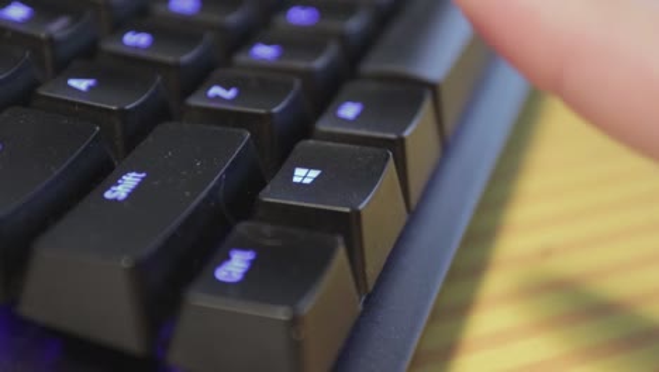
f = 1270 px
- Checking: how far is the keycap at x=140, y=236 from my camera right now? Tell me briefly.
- 156 mm or so.
